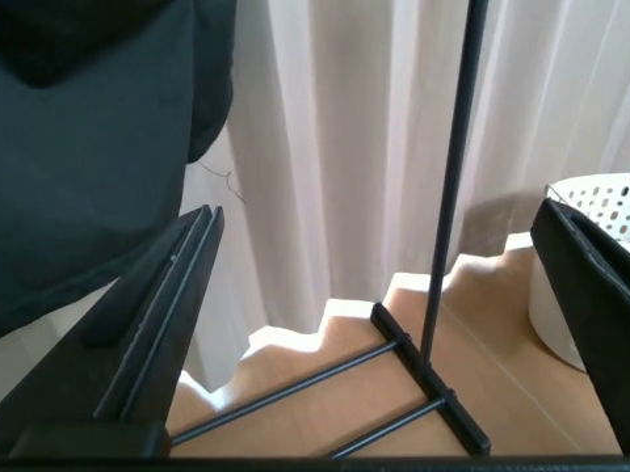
**Question:** Depth-wise, the spot at x=441, y=338 or the spot at x=303, y=98: which comes first?
**Answer:** spot at x=303, y=98

**Question:** Depth-wise, the spot at x=324, y=57 or the spot at x=407, y=320: which comes first?
**Answer:** spot at x=324, y=57

**Question:** Depth-wise, the spot at x=264, y=279 or the spot at x=457, y=236: which comes first?
**Answer:** spot at x=264, y=279

**Question:** Where along the depth axis is the spot at x=613, y=68, counting from the camera (m)?
**Answer:** 1.03

**Question:** Give an estimate of the distance between the spot at x=303, y=98 and the spot at x=407, y=320. I need it in m.
**Answer:** 0.62

